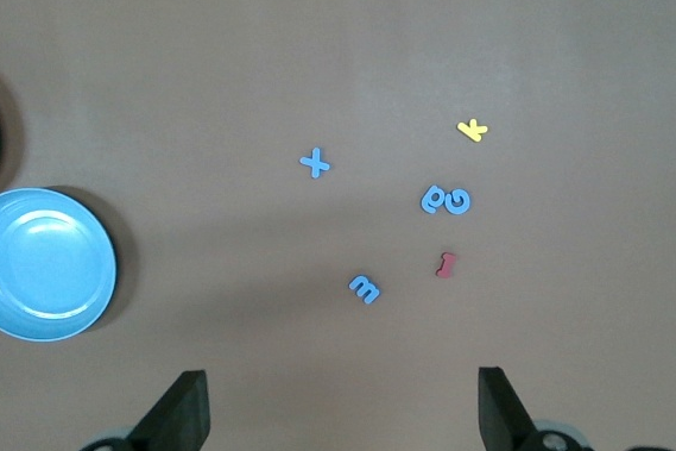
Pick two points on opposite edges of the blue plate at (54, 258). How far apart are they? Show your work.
Real size: about 19.2 cm
Edges: (54, 192), (54, 339)
Size in the image = 339 - 192 = 147 px
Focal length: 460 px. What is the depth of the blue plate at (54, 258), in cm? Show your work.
Depth = focal length * real size / size in the image = 460 * 19.2 / 147 = 60.1 cm
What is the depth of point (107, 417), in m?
0.627
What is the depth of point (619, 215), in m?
0.590
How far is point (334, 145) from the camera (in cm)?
58.1
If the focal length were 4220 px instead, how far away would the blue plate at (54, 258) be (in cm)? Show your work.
Depth = focal length * real size / size in the image = 4220 * 19.2 / 147 = 551.2 cm
